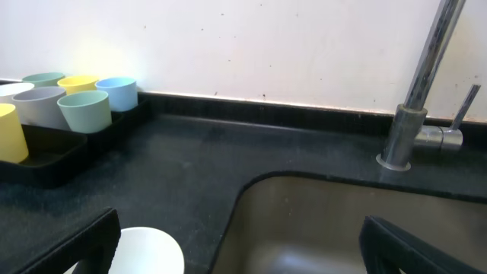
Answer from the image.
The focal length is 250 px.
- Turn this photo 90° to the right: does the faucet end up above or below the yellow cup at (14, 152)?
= below
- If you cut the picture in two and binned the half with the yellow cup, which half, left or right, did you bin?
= left
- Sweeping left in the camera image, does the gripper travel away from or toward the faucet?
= away from
